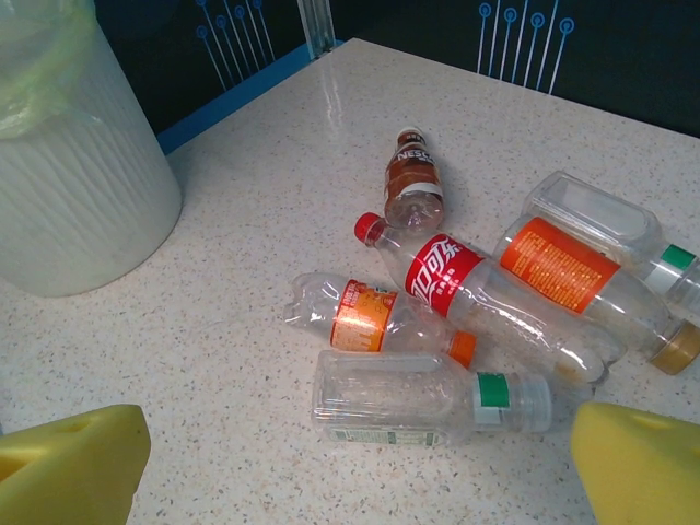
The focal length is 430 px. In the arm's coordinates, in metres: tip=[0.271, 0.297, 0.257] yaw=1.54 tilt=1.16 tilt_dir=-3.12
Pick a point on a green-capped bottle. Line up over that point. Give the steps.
Green-capped bottle: pixel (421, 399)
Where the gripper would land: below the picture
Gap right in the picture ≈ 0.019 m
Gap up in the picture ≈ 0.088 m
Picture right, in the arm's axes = (cos(yaw), sin(yaw)) = (cos(1.54), sin(1.54)) = (0.031, 1.000)
Picture up, in the arm's axes = (-sin(yaw), cos(yaw)) = (-1.000, 0.031)
Move = gap right × picture right + gap up × picture up = 0.019 × (0.031, 1.000) + 0.088 × (-1.000, 0.031) = (-0.087, 0.022) m
New position = tip + move = (0.271, 0.297) + (-0.087, 0.022) = (0.184, 0.319) m
Distance to move = √((-0.087)² + 0.022²) = 0.090 m
Lined up to begin with (within 0.02 m)? 0.090 ≥ 0.02, so no
